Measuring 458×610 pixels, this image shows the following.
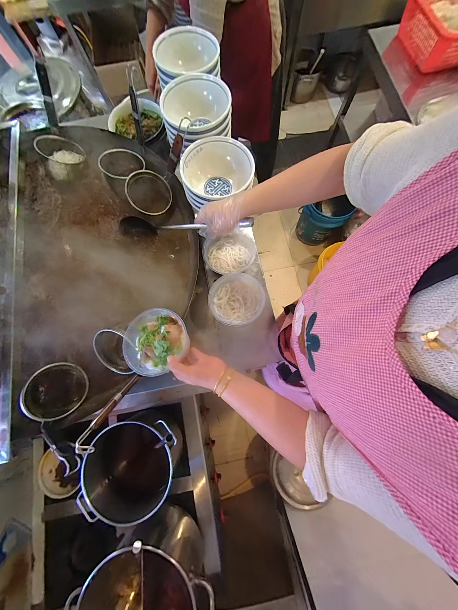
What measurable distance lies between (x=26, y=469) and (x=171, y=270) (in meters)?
1.073

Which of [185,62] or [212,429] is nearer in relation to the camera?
[185,62]

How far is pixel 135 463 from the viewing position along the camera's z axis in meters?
0.819

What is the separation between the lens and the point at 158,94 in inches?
32.64

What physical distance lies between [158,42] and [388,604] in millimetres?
1565

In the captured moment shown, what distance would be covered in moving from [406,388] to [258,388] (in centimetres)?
26.3

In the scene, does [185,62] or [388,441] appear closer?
[388,441]

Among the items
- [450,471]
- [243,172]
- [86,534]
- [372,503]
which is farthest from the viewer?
[86,534]

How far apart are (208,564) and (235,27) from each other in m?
1.830

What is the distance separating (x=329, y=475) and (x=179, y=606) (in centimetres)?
91.4

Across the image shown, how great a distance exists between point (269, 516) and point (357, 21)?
2.571 metres

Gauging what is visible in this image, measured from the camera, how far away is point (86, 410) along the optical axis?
1.691 ft

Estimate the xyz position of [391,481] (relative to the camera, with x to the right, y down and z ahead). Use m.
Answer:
(0.146, 0.159, 0.186)

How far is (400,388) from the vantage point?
180 millimetres

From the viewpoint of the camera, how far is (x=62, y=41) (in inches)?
41.16

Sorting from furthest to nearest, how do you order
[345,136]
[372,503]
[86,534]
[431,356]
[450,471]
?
[345,136] → [86,534] → [372,503] → [431,356] → [450,471]

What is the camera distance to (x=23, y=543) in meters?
0.749

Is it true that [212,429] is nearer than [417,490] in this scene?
No

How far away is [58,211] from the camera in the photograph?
0.643 meters

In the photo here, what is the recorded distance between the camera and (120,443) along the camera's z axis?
2.799 ft

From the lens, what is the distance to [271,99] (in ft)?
3.043

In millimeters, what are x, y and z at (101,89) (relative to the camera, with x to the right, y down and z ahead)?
(-730, -1235, 1182)

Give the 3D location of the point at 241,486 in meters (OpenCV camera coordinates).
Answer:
(0.069, 1.042, 1.185)
